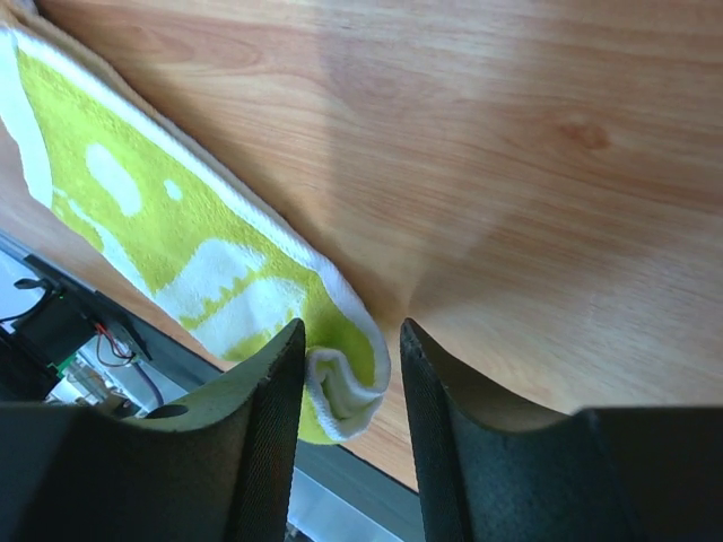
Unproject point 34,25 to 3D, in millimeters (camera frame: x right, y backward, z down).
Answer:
(-113, -152, -86)

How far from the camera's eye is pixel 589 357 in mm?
118

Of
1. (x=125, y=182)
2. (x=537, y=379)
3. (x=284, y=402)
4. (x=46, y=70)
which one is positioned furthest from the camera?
(x=125, y=182)

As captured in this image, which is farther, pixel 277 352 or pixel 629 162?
pixel 277 352

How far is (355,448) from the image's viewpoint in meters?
0.29

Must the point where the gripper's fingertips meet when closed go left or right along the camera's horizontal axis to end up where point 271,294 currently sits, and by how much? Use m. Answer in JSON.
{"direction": "left", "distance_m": 0.033}

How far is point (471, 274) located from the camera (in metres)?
0.12

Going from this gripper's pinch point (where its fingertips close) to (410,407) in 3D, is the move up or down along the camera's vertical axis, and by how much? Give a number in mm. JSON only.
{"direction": "down", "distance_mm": 18}

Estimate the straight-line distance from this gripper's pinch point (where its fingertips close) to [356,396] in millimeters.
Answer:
26

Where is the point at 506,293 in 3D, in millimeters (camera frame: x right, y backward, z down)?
(41, -120, 7)

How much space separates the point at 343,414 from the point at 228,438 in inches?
3.93

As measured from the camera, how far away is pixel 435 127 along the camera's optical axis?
0.10m

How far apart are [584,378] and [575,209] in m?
0.06

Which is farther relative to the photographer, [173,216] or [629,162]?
[173,216]

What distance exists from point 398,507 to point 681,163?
0.31m

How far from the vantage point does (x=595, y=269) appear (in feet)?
0.33

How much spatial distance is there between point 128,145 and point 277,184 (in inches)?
2.61

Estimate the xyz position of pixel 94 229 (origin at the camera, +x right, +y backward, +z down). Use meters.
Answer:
(-0.138, -0.228, -0.021)

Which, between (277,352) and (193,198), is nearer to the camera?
(277,352)

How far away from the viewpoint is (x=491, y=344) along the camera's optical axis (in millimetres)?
139

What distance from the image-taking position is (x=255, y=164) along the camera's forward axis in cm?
14.7

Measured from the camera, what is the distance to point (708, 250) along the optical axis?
82 mm

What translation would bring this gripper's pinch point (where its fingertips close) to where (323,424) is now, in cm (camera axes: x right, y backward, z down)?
(-1.1, -0.5, 3.4)

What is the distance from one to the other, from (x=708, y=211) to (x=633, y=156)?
0.02 metres

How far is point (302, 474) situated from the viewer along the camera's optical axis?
435 millimetres

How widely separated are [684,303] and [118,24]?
176 millimetres

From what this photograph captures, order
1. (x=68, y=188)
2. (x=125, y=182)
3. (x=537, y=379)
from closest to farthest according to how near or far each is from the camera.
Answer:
1. (x=537, y=379)
2. (x=125, y=182)
3. (x=68, y=188)
